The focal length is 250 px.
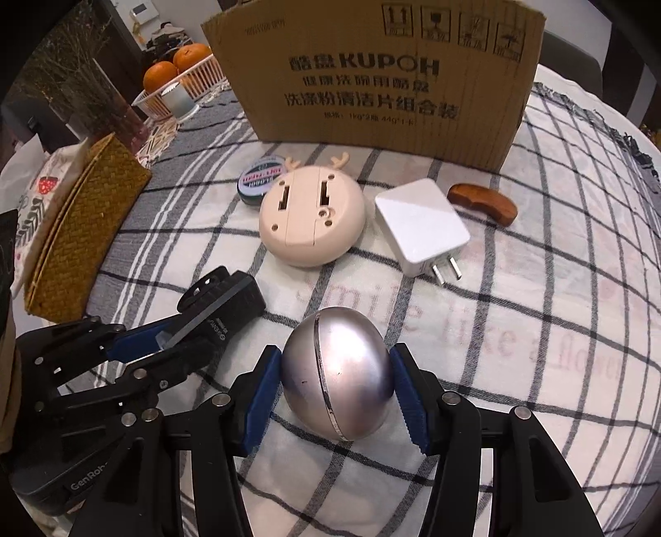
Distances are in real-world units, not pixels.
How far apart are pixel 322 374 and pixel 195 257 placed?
160mm

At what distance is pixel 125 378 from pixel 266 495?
115mm

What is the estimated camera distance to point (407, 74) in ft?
0.380

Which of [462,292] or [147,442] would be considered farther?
[462,292]

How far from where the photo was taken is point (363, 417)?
0.311 ft

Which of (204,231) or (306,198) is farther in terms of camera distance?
(204,231)

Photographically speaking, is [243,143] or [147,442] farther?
[243,143]

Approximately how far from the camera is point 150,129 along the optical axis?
1.193ft

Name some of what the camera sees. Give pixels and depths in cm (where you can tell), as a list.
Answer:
- white plug charger (422, 225): 14.1 cm
- woven mat (79, 231)
- green tin (258, 180): 18.5 cm

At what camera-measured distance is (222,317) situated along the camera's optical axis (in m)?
0.136

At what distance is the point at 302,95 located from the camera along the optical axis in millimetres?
158

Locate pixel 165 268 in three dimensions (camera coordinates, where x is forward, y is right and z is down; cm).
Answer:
(19.8, -15.7, -1.5)

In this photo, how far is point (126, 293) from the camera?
0.201 metres

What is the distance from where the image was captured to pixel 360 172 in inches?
7.56

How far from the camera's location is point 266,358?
10.2 centimetres

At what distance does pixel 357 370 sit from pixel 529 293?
13.0 cm

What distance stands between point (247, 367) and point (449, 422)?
5.08 inches

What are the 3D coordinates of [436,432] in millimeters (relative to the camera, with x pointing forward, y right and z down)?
(63, 30, 44)
